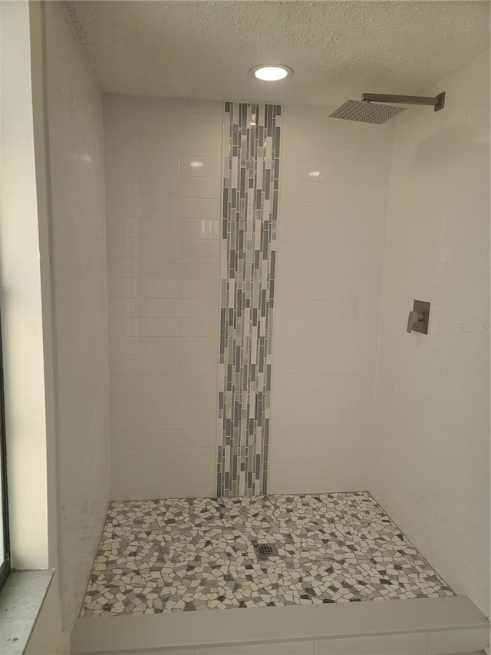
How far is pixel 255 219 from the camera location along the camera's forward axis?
8.18 ft

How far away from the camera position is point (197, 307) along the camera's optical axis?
2527 millimetres

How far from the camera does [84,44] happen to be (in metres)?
1.76

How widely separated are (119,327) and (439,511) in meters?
1.84

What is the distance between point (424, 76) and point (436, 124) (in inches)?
8.5

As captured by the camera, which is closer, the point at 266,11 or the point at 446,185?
the point at 266,11

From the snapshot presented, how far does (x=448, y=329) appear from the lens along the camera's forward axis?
6.61 ft

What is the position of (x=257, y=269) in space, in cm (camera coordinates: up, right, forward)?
(33, 7, 253)

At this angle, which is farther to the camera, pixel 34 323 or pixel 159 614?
pixel 159 614

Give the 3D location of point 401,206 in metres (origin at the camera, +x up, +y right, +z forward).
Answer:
(0.66, 0.85, 2.45)

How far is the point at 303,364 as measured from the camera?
265 centimetres

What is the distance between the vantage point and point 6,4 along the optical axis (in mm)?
1190

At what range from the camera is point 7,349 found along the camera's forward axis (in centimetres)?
131

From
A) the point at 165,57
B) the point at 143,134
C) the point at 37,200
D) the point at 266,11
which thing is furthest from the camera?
the point at 143,134

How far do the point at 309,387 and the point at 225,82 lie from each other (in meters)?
1.67

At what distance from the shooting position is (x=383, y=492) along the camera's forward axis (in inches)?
103

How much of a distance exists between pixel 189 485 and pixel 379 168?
2136mm

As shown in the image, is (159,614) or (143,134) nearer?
(159,614)

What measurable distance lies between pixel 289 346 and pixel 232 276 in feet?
1.73

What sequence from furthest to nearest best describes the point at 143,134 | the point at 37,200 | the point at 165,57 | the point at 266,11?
the point at 143,134 > the point at 165,57 > the point at 266,11 > the point at 37,200

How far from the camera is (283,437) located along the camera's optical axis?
8.85 ft

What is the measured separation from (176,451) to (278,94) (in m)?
2.01

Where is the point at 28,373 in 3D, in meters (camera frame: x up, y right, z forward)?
(-0.13, -0.64, 1.33)
